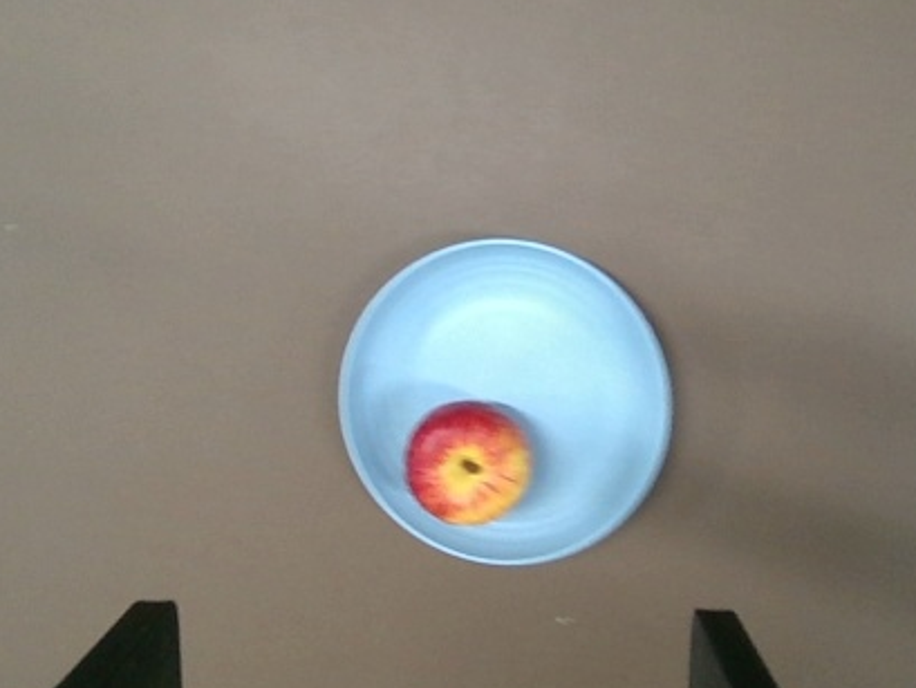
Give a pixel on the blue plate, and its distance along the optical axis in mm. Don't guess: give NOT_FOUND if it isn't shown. (540, 348), 538 mm
